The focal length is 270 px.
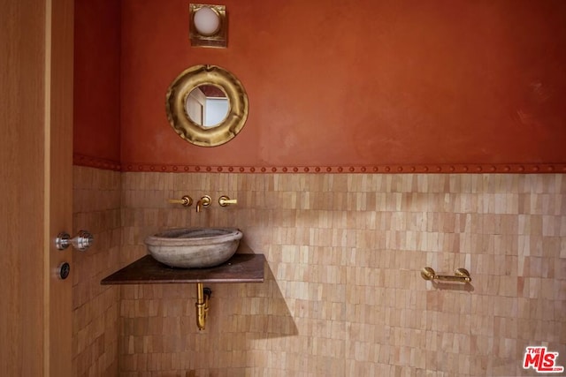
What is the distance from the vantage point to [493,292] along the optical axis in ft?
4.70

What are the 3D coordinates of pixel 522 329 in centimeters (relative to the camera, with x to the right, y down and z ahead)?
(126, 74, 141)

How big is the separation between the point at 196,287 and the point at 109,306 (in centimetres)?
46

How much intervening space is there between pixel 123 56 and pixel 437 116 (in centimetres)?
179

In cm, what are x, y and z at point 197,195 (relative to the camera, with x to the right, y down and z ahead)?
(-49, 4, 155)

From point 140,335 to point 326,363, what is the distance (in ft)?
3.56

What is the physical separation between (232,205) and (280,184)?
308mm

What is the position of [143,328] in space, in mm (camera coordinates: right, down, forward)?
(-802, 810, 1552)

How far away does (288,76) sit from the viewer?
60.7 inches

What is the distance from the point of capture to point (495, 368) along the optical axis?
4.71 feet

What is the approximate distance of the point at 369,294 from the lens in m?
1.51

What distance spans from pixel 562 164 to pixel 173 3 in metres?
2.27

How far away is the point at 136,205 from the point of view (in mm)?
1543

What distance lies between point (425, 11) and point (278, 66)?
0.86 metres

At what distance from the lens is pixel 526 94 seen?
142 cm

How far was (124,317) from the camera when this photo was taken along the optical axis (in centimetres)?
155

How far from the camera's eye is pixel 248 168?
156 cm

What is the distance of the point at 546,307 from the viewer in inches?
55.1
